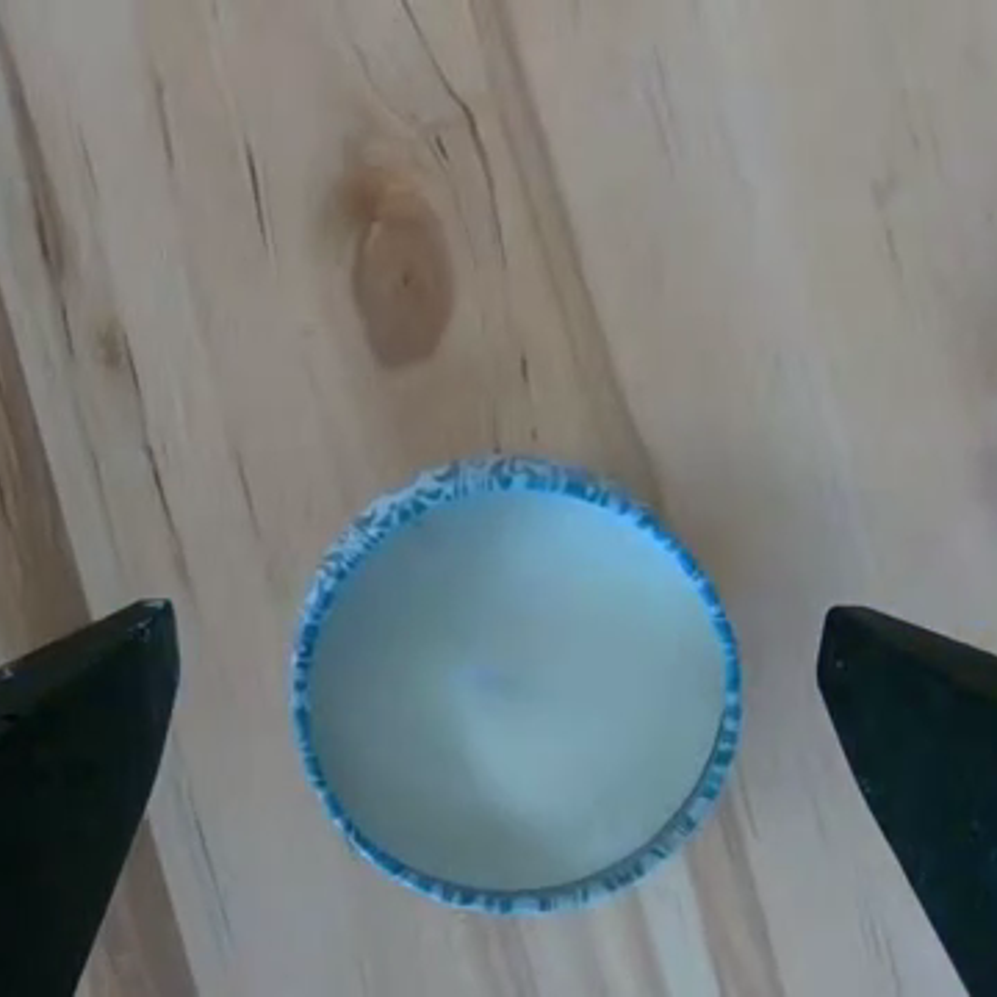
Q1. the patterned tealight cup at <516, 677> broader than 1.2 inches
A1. Yes.

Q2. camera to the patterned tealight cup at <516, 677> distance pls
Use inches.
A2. 5.0

